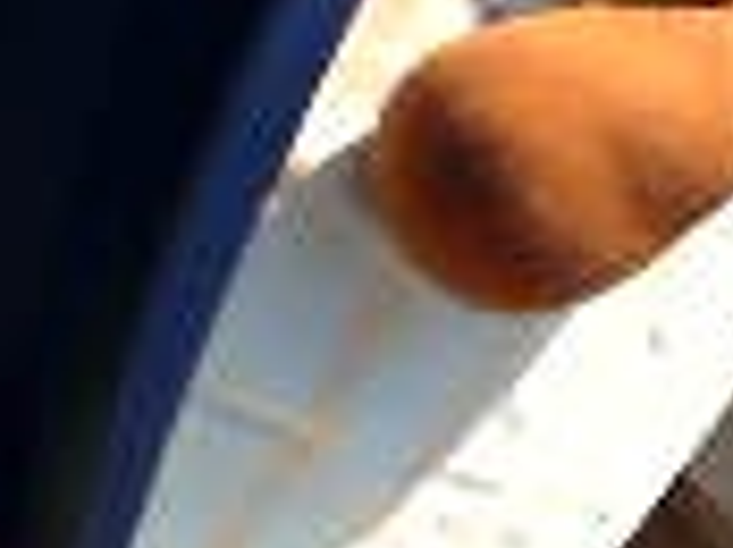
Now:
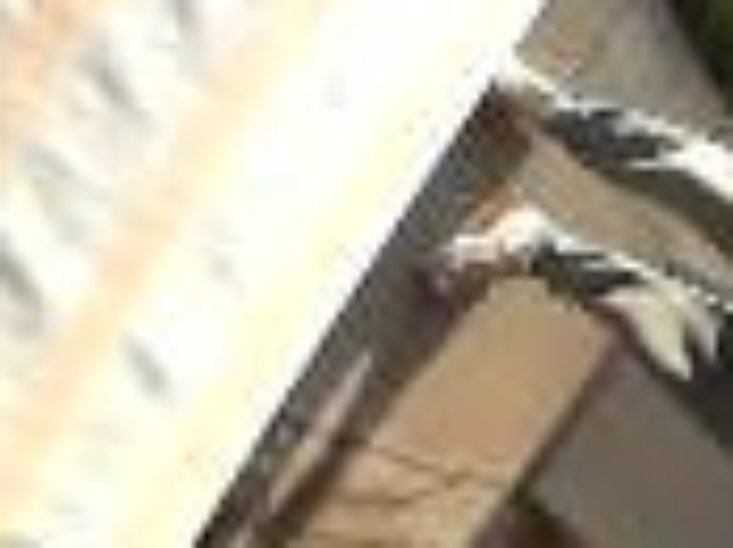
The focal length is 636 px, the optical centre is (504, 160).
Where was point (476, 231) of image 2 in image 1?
hidden
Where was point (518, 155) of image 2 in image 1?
hidden
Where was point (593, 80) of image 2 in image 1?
out of view
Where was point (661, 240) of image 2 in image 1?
out of view
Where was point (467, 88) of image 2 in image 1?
out of view
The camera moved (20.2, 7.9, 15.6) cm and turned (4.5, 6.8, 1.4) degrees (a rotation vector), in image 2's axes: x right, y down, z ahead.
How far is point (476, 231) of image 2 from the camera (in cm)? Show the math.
Match in image 1: hidden, so can't triangulate
Depth ≈ 129.6 cm
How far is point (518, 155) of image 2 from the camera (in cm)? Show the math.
Match in image 1: hidden, so can't triangulate
Depth ≈ 131.4 cm
